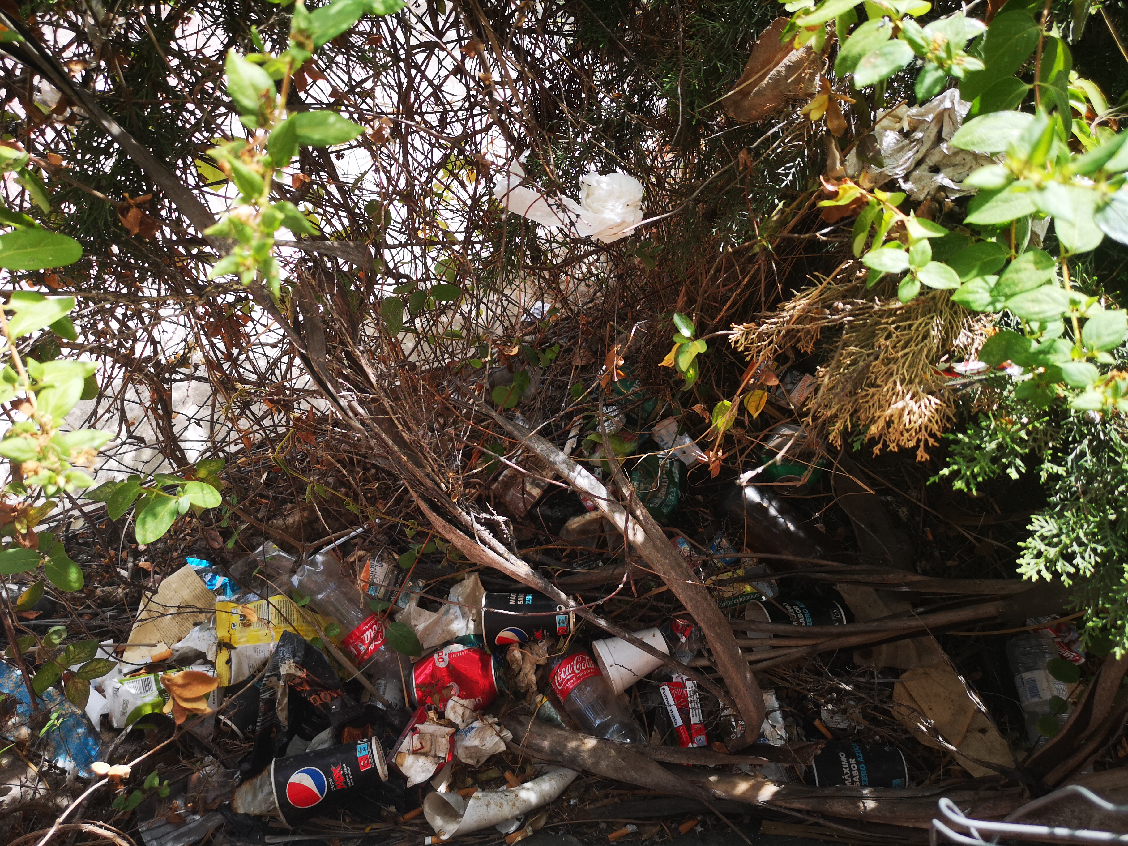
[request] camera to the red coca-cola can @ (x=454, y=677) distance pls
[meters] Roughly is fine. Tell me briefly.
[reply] Roughly 0.91 metres from the viewpoint.
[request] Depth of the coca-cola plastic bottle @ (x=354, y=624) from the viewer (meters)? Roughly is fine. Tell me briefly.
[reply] About 1.01 metres.
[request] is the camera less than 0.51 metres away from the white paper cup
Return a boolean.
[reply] False
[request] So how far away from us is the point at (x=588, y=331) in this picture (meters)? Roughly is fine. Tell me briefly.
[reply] I'd say 0.96 metres.
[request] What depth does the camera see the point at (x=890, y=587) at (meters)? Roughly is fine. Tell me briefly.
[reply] Somewhere near 0.90 metres.
